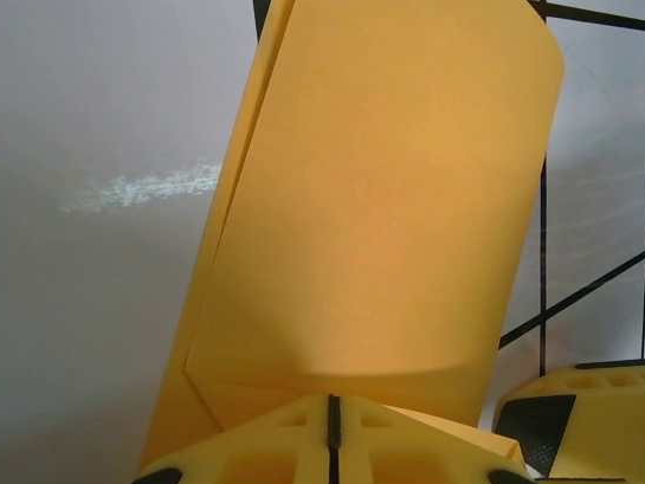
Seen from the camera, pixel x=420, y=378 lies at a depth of 0.121 meters.
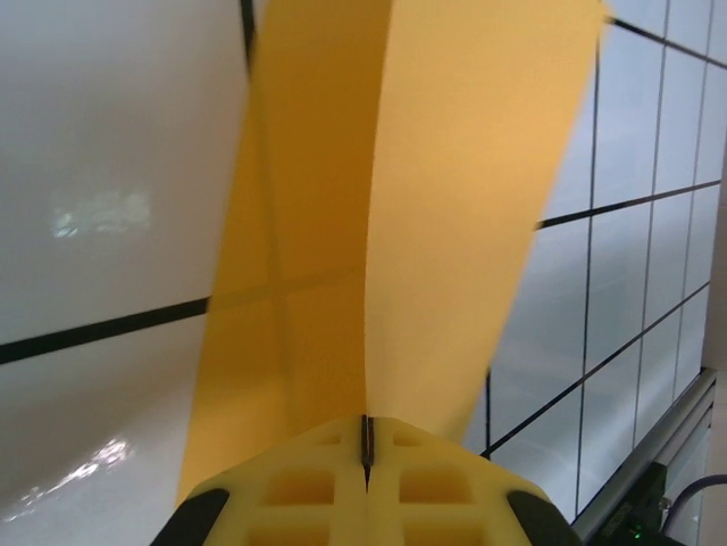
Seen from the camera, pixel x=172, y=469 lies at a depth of 0.110 meters.
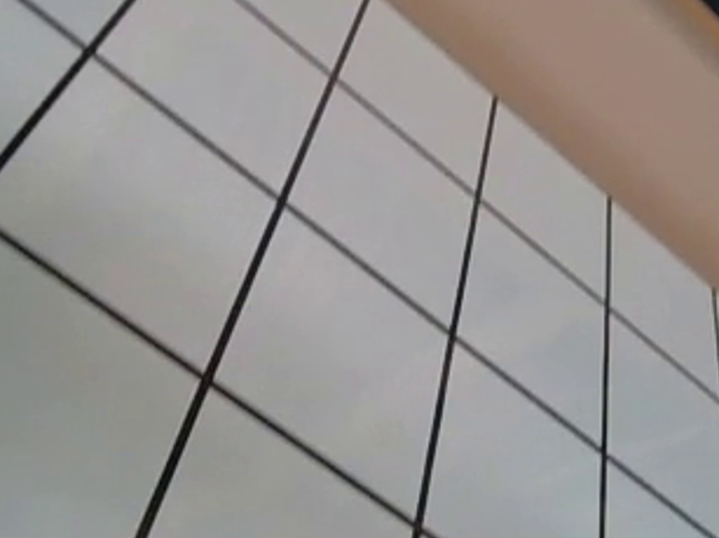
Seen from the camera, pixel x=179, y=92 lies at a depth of 0.380 meters.
